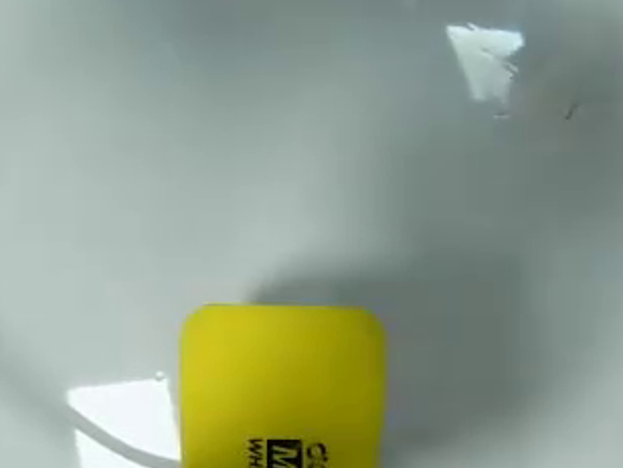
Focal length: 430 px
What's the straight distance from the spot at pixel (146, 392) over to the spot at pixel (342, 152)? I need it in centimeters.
I get 11.8 cm.

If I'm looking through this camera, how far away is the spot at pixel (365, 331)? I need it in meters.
Close to 0.097 m.

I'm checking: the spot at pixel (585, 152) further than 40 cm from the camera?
no

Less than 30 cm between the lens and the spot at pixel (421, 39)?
yes

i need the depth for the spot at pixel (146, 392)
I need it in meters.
The camera is 0.141 m from the spot at pixel (146, 392).

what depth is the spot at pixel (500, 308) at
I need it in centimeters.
About 15.8 cm.

